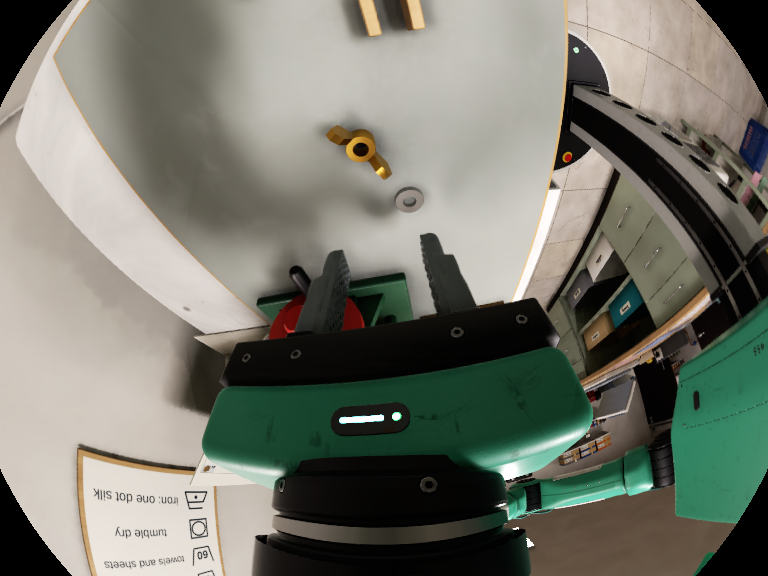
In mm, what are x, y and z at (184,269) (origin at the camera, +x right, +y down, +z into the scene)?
(-234, -22, 236)

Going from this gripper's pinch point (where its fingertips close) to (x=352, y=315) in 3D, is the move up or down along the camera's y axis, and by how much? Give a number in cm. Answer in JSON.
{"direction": "down", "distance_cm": 4.4}

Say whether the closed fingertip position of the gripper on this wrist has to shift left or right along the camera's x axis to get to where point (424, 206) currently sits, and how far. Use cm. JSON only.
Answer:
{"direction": "right", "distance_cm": 3.1}

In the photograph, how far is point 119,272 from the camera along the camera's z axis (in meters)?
0.276

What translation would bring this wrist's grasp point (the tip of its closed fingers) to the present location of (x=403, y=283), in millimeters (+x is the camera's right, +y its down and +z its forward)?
(19, 17, 84)

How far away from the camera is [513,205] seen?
0.190 metres

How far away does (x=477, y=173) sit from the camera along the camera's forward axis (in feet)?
0.542

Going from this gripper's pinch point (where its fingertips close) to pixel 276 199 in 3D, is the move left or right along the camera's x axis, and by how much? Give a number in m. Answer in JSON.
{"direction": "left", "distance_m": 0.080}

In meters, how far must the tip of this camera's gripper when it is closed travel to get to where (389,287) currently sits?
0.091

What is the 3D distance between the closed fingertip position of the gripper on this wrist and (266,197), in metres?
0.099

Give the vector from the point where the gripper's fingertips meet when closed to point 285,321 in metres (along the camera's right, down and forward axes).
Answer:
(-0.076, 0.047, 0.023)

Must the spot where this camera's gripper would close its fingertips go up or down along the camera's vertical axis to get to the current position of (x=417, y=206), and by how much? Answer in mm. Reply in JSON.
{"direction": "up", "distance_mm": 40}

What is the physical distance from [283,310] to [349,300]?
0.066 meters

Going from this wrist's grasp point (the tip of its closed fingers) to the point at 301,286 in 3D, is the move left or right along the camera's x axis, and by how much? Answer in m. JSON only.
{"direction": "left", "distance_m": 0.068}

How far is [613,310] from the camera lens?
48.28 inches

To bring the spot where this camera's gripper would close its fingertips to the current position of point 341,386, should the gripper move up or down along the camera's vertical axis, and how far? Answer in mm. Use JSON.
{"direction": "down", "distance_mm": 48}

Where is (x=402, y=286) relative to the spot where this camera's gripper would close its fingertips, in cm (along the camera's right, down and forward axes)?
(1.8, 2.0, 8.9)

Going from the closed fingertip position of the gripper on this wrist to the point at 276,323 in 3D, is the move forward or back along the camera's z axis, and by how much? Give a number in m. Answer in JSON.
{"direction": "forward", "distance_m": 0.058}

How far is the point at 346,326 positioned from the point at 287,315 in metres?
0.049

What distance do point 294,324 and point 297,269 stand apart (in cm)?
4.4
